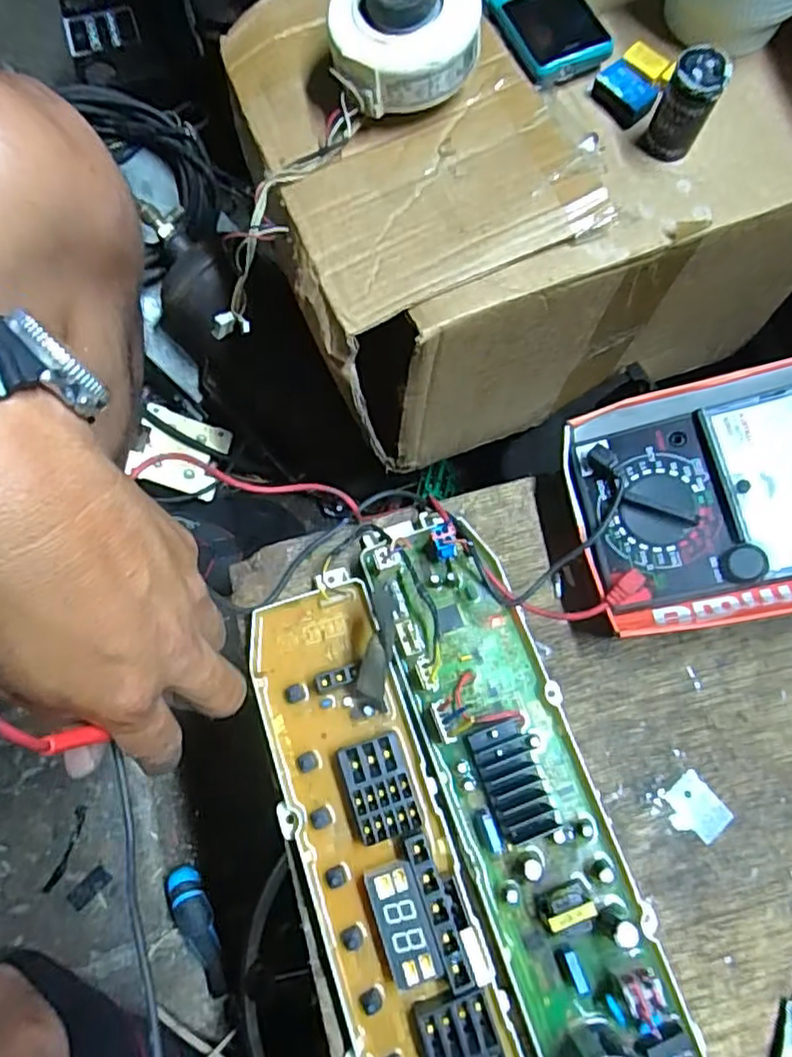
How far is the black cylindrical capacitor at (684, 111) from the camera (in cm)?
38.2
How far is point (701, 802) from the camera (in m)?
0.347
